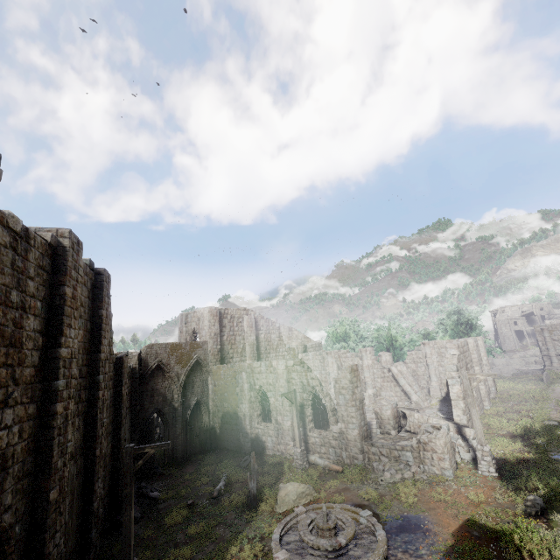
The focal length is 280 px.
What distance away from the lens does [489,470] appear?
13.6 metres

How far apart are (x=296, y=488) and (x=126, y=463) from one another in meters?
8.10

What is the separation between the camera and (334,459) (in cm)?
1819

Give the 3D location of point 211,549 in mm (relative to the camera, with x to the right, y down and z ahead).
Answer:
(-2743, 10778, 11180)

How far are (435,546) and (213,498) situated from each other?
11.1 m

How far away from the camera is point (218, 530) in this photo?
12.6 m

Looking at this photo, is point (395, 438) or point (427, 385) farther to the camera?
point (427, 385)

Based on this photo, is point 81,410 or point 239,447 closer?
point 81,410

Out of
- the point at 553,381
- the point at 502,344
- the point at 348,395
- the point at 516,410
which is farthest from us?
the point at 502,344

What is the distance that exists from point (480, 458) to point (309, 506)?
8963 mm

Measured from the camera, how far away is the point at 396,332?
42656mm

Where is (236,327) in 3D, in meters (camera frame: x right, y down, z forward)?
(-4.89, 5.39, 31.64)

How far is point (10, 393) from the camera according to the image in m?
6.91

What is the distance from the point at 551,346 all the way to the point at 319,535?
138 feet

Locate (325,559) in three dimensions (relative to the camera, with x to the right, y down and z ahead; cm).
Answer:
(152, 927, 929)

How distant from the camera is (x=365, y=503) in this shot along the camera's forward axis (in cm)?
1268

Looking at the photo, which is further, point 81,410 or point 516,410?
point 516,410

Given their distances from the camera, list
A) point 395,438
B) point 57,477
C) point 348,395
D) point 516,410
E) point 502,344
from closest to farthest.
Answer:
point 57,477
point 348,395
point 395,438
point 516,410
point 502,344

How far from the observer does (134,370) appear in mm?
21609

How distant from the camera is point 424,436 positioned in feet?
48.4

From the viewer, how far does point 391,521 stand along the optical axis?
1119cm

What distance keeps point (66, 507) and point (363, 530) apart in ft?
35.2

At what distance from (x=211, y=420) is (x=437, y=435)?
19777 mm
